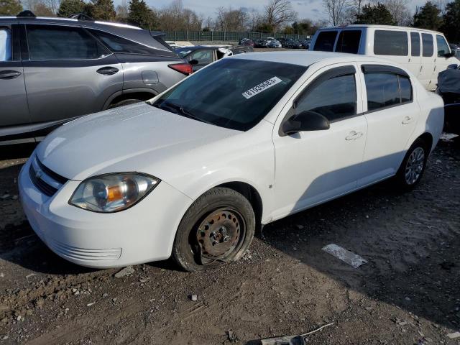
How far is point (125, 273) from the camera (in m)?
3.06
